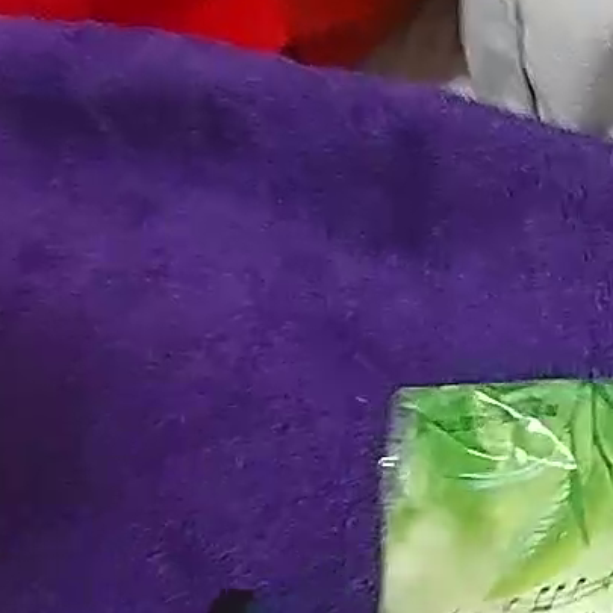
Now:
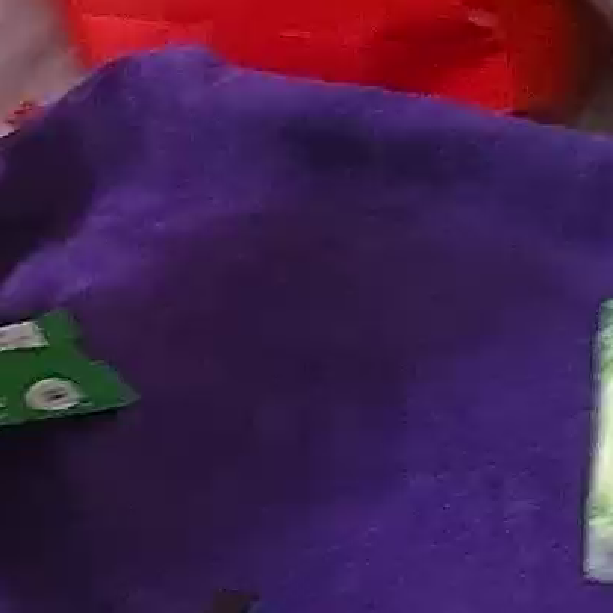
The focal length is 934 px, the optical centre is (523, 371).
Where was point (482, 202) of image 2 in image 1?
[243, 190]
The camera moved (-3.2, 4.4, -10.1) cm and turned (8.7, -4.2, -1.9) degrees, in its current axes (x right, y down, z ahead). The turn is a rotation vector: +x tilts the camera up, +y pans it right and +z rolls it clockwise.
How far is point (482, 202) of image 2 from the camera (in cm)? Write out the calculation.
Same point in image 1: (243, 190)
Lens distortion: too large to triangulate
Depth by eye ~ 30.2 cm
